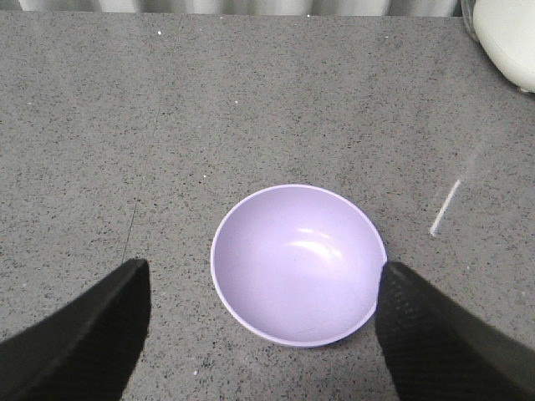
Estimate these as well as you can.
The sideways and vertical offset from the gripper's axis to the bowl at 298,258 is 30 mm right and 118 mm down.
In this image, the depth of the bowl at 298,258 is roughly 365 mm.
